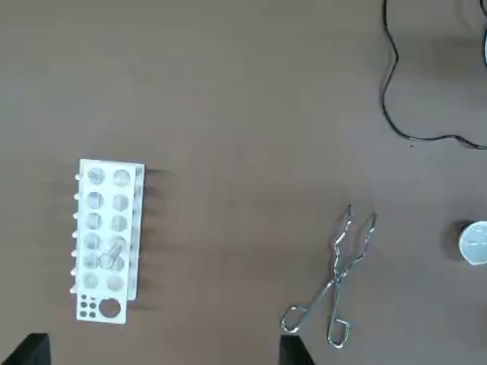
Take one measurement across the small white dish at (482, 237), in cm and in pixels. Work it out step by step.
Real size: about 6.6 cm
Edges: (480, 221), (480, 263)
Size in pixels = 263 - 221 = 42 px
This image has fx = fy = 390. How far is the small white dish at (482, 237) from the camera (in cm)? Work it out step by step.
Distance from the camera = focal length * real size / size in pixels = 390 * 6.6 / 42 = 61.3 cm
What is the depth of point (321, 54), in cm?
57.4
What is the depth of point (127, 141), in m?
0.601
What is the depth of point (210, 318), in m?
0.642
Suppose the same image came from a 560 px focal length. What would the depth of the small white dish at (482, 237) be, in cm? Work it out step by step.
Distance from the camera = focal length * real size / size in pixels = 560 * 6.6 / 42 = 88.0 cm
